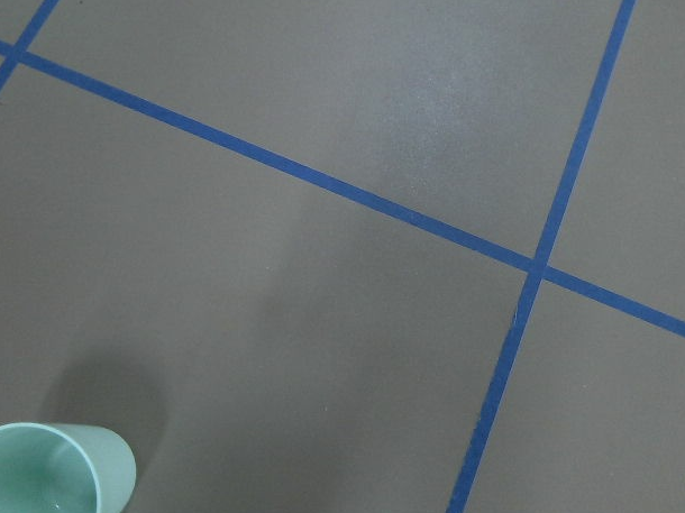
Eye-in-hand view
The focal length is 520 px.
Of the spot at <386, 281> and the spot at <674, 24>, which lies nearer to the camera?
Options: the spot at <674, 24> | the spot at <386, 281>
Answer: the spot at <386, 281>
